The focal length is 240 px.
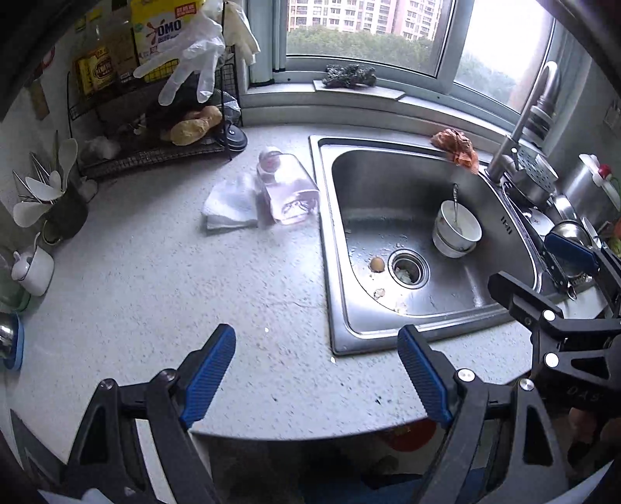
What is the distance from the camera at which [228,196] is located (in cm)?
31.5

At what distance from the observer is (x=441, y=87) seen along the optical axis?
45.9cm

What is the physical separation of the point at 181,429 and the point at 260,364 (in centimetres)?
17.5

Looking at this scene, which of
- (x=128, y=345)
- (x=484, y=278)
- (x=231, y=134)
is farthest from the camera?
(x=484, y=278)

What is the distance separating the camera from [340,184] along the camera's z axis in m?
0.47

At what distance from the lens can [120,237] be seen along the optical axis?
0.28 m

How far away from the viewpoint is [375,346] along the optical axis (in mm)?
226

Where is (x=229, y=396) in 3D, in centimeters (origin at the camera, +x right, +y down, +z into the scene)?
(-8.3, 13.2, 19.3)

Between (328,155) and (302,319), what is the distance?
308mm

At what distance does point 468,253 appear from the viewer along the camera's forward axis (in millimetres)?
513

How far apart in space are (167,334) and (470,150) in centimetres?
66.4

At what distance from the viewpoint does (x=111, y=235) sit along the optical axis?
0.28 meters

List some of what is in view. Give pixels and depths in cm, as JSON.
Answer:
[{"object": "speckled bench", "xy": [155, 271], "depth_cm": 25.7}]

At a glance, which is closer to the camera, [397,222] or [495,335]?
[495,335]

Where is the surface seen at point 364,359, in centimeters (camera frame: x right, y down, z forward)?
(5.0, 9.9, 22.3)

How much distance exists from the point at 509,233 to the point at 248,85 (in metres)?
0.66

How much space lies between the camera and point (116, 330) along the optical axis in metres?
0.21

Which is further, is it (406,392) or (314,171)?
(314,171)
